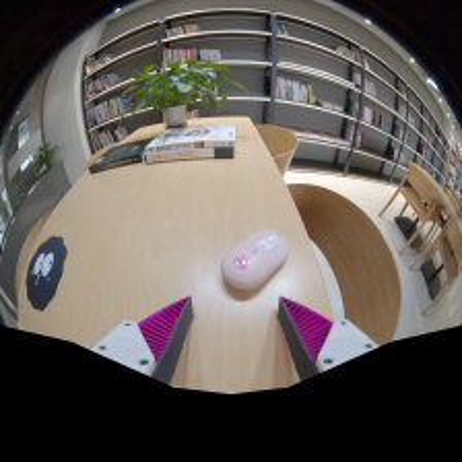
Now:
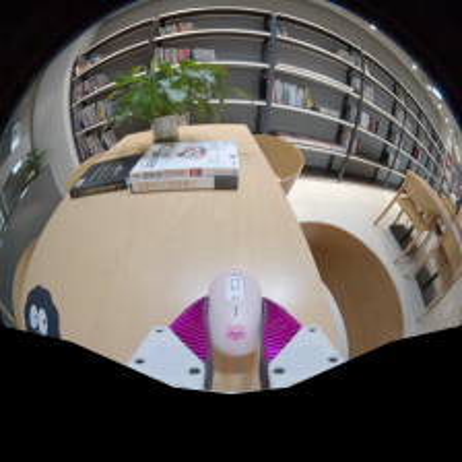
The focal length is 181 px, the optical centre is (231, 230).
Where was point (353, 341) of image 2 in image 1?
[348, 299]
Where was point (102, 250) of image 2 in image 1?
[118, 201]
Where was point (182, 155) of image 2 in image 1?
[189, 135]
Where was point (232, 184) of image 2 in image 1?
[229, 154]
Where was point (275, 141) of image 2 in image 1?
[274, 129]
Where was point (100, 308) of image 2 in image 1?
[109, 238]
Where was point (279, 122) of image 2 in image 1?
[284, 118]
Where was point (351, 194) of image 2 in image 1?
[356, 187]
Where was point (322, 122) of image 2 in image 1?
[325, 117]
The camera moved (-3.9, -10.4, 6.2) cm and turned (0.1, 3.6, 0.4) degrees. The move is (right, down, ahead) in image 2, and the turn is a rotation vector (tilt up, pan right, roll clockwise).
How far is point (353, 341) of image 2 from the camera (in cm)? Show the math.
Match in image 1: (348, 299)
Lens distortion: too large to triangulate
Estimated depth ≈ 28.4 cm
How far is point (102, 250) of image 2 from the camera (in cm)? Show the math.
Match in image 1: (118, 201)
Lens distortion: too large to triangulate
Estimated depth ≈ 27.6 cm
